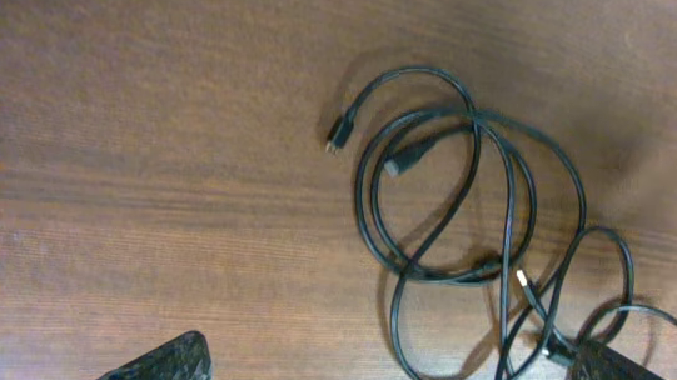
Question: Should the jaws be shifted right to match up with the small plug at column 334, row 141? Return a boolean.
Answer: False

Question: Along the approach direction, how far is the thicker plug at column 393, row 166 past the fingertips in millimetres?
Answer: About 226 millimetres

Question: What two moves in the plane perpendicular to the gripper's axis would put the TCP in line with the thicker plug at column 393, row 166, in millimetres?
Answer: 5 millimetres to the left / 32 millimetres down

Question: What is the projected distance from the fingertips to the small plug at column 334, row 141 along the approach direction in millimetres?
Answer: About 220 millimetres

